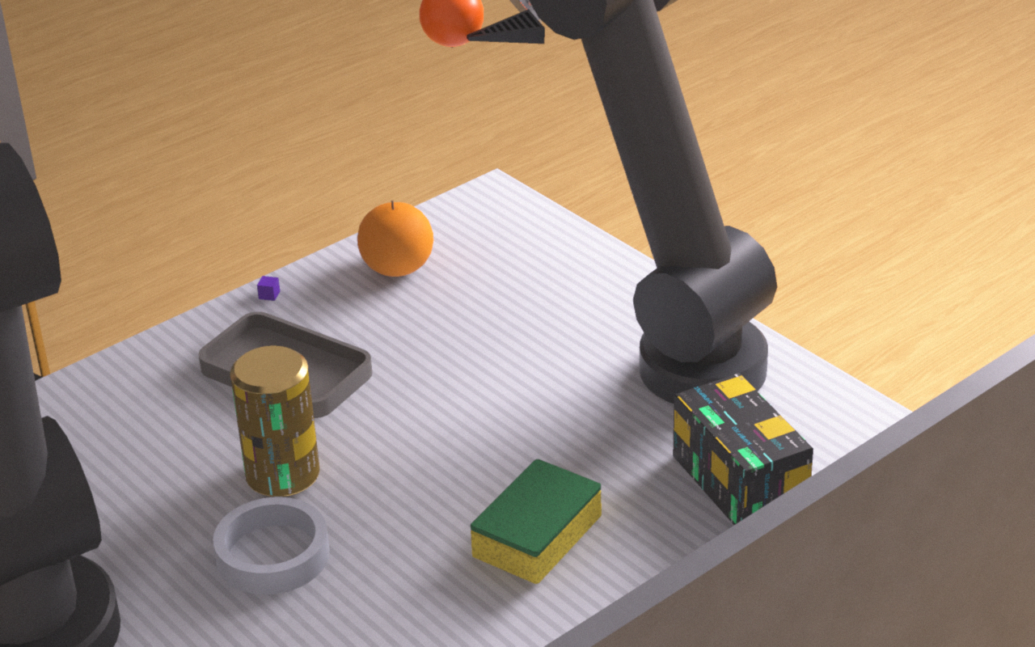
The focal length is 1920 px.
Query: Please report the distance between the lens and point (791, 350).
[A] 183 cm
[B] 100 cm
[C] 336 cm
Result: A
Query: Camera-wise, the tray at (320, 351) or the sponge at (536, 521), which is closer?
[A] the sponge
[B] the tray
Result: A
Query: How far is the can at (275, 420) from me, looking through this camera?
[A] 163 cm
[B] 74 cm
Result: A
